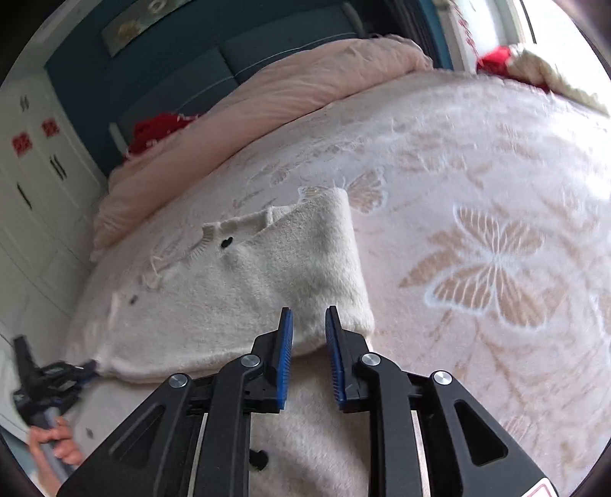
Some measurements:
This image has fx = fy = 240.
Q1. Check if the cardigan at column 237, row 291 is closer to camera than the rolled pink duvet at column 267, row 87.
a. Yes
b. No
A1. a

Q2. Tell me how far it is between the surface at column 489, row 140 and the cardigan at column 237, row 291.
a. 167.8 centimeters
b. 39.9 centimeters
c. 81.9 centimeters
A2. b

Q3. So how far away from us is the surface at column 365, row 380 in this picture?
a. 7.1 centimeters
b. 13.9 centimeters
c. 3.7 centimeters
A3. a

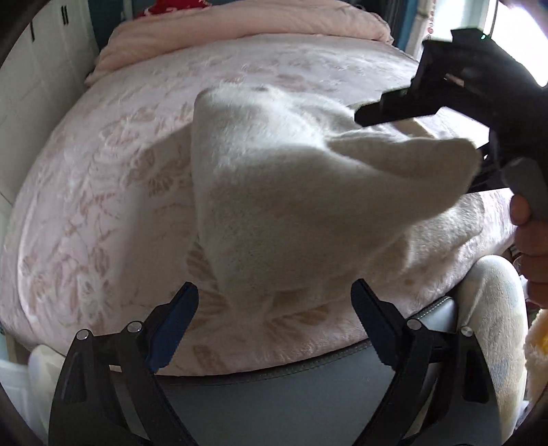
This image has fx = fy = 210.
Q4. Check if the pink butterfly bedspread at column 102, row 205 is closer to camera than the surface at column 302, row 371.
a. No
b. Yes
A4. a

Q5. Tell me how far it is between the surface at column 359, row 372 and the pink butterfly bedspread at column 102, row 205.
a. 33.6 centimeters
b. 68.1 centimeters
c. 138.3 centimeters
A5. a

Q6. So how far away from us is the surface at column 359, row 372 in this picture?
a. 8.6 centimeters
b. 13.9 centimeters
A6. b

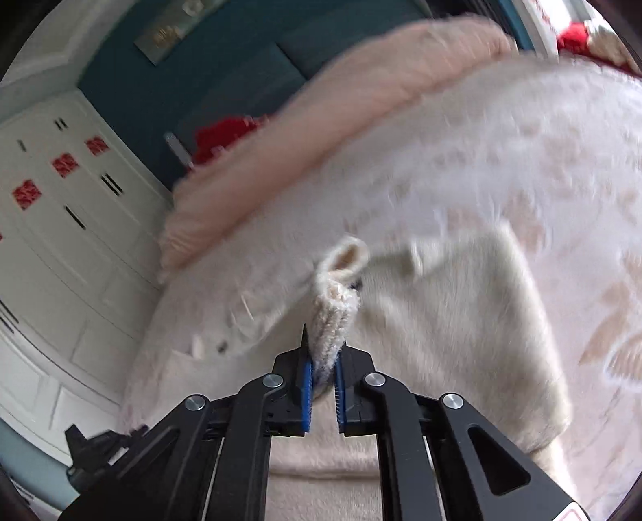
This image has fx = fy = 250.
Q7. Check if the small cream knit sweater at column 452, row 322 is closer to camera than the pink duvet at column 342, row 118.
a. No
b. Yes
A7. b

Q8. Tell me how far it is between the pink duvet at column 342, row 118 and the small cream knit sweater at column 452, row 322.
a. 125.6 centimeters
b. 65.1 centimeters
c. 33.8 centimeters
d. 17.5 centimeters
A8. b

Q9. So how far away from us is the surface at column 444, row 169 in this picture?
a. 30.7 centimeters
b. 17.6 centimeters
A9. a

